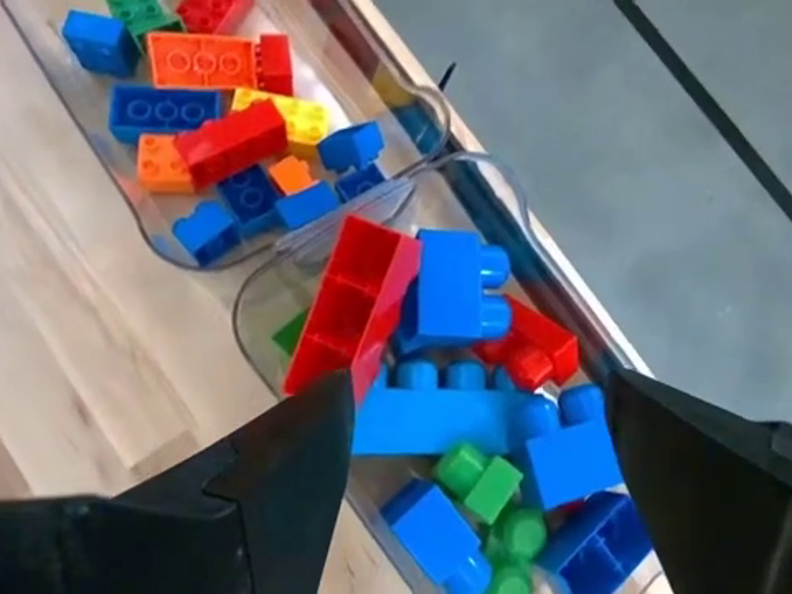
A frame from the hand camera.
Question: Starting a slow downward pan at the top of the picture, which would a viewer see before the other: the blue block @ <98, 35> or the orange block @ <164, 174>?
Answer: the blue block

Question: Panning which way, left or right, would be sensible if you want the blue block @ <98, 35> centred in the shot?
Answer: left

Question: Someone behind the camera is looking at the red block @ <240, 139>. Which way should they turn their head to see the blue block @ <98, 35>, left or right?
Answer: left

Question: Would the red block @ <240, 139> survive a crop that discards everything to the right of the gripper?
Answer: yes

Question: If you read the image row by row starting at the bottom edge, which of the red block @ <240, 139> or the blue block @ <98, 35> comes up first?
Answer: the red block

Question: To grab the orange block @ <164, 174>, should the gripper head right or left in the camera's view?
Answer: left

